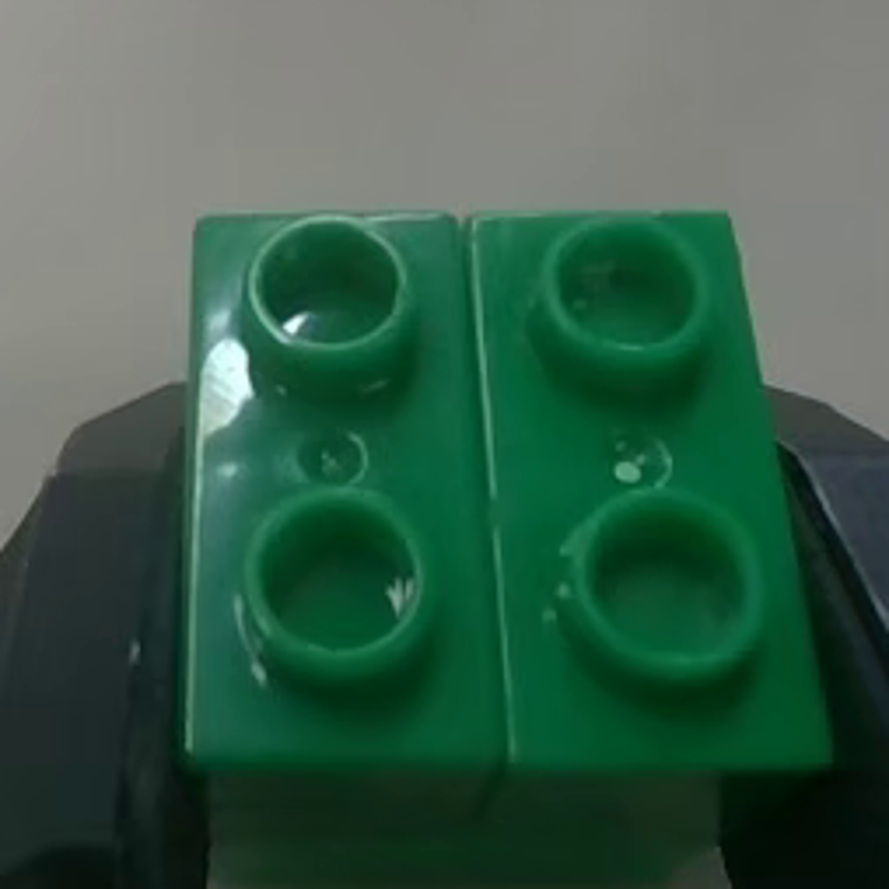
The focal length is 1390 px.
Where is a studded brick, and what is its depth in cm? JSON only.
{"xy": [502, 495], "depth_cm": 7.3}
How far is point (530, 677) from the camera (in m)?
0.068
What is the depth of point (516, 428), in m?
0.075
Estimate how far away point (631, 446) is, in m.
0.075
